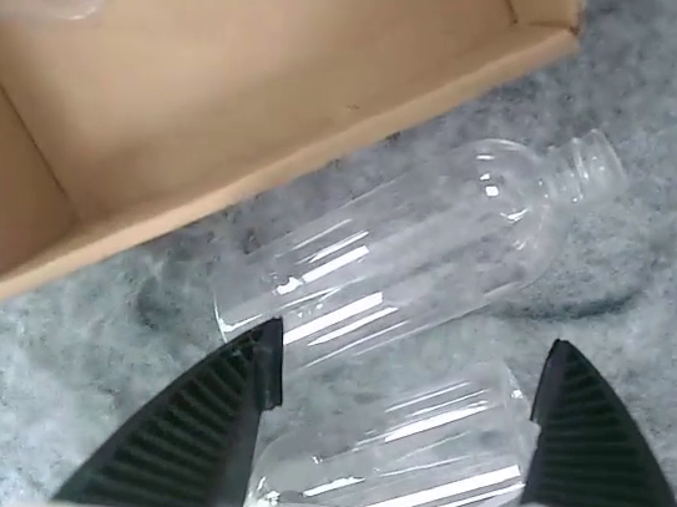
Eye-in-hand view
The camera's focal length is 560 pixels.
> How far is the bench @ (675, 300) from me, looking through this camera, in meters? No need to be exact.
About 0.17 m.
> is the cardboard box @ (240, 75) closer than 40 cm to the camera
Yep
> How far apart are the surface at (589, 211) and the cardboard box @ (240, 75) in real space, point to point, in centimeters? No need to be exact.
About 11 cm apart.
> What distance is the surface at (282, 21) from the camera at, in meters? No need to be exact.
0.17 m from the camera.
